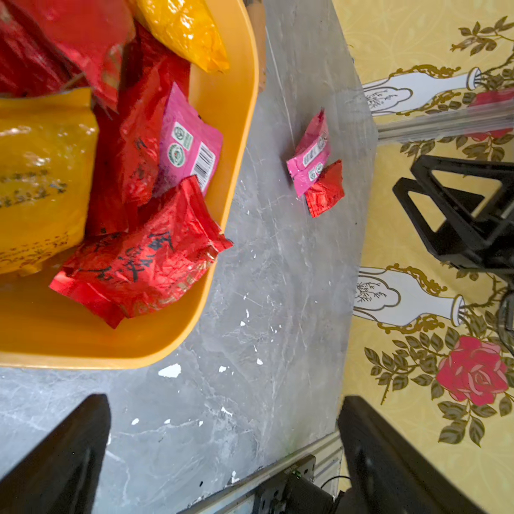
Question: In order to align with the red tea bag at pixel [324, 193], should the arm translate left or right?
Answer: right

Question: what's the side-to-side gap from the fingers to the pink bag at pixel [307, 163]
Roughly is fine.
Answer: right: 5 inches

Question: Approach-axis distance from fingertips to the red tea bag at pixel [324, 193], please. Roughly is fine.
Answer: about 15 inches

